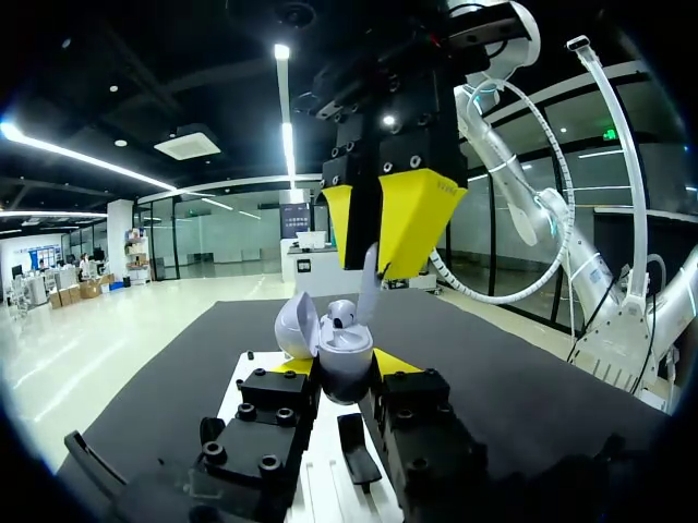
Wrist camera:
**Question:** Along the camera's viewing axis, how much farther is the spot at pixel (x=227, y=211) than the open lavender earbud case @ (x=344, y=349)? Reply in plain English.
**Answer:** How much farther the spot at pixel (x=227, y=211) is than the open lavender earbud case @ (x=344, y=349) from the camera: 13.6 ft.

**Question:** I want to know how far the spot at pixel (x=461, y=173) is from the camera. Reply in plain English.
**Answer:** The distance between the lens and the spot at pixel (x=461, y=173) is 0.2 ft.

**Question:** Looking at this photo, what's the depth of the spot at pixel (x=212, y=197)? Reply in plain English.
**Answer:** Judging by eye, the spot at pixel (x=212, y=197) is 13.6 ft from the camera.

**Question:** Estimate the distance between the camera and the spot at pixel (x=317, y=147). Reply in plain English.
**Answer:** The camera sees the spot at pixel (x=317, y=147) at a depth of 11.5 ft.

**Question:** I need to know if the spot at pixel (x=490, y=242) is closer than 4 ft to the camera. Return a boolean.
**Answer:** false

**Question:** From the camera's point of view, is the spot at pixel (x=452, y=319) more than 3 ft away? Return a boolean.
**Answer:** false

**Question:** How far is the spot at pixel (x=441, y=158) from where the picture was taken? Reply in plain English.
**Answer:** In camera coordinates, the spot at pixel (x=441, y=158) has a depth of 0.2 ft.

